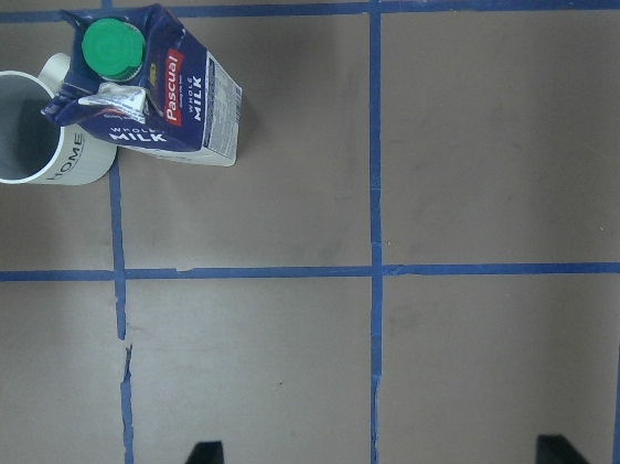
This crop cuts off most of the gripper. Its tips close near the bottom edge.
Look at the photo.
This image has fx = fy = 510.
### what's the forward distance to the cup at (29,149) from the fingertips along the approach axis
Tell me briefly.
309 mm from the fingertips.

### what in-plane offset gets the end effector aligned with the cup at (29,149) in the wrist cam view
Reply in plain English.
288 mm to the left and 127 mm up in the end effector's frame.

